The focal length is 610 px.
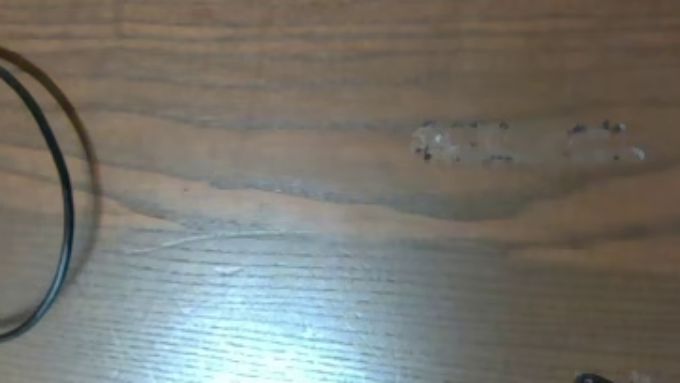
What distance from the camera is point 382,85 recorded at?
249mm

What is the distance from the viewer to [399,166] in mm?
254

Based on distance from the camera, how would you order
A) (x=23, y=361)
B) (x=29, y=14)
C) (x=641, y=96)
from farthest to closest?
(x=23, y=361) → (x=29, y=14) → (x=641, y=96)

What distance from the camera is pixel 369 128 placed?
253 mm

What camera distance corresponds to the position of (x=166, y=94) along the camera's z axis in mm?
260

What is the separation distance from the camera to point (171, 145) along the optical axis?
26.3 centimetres

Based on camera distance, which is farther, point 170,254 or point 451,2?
point 170,254

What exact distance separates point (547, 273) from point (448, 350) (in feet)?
0.167

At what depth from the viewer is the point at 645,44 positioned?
0.237 metres

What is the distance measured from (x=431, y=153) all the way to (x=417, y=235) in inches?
1.34

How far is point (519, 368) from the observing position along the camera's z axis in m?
0.263

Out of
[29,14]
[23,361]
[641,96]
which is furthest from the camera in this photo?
[23,361]

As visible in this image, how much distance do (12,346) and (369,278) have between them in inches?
7.48

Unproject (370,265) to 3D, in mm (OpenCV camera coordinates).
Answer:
(12, 32, 263)

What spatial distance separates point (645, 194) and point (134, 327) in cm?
22.3

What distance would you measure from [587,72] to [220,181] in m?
0.147

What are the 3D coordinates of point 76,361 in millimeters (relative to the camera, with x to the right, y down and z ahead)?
(-134, 87, 289)

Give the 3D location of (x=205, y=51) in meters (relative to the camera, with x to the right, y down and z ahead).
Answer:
(-0.057, -0.059, 0.255)

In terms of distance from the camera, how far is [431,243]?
0.258 m

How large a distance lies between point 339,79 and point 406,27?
32 millimetres

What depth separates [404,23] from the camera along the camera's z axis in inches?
9.63

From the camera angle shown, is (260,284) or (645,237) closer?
(645,237)

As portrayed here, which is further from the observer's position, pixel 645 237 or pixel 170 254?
pixel 170 254
